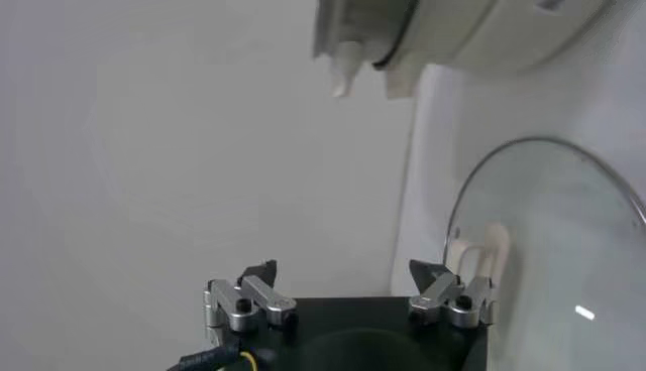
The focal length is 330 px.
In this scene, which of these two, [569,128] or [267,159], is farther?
[267,159]

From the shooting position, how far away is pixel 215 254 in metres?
0.677

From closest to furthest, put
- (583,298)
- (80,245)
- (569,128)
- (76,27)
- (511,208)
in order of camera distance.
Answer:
(583,298)
(569,128)
(511,208)
(76,27)
(80,245)

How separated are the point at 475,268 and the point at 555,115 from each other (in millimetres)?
156

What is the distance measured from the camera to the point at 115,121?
619 mm

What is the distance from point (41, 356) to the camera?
0.696 m

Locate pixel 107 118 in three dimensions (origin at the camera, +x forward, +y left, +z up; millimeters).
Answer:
(617, 411, 132)

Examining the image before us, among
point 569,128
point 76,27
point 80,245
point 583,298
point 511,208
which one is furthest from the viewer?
point 80,245

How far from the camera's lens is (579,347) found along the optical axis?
0.247 m

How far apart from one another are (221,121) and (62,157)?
1.022 feet

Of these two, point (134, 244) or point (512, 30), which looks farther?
point (134, 244)

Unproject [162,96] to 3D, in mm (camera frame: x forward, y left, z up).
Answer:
(615, 307, 172)

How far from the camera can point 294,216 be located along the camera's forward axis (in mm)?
676

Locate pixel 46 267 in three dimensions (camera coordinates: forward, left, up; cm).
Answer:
(66.3, 56.5, -16.0)

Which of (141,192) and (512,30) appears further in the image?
(141,192)

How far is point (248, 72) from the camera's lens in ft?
2.027

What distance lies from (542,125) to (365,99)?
1.240 ft

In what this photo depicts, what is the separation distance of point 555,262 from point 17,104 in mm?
855

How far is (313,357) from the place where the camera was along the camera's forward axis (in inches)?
5.09

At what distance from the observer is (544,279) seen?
0.285m

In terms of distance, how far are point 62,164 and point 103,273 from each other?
22.9 cm

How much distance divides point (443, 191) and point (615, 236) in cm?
27.5

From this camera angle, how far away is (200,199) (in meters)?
0.655
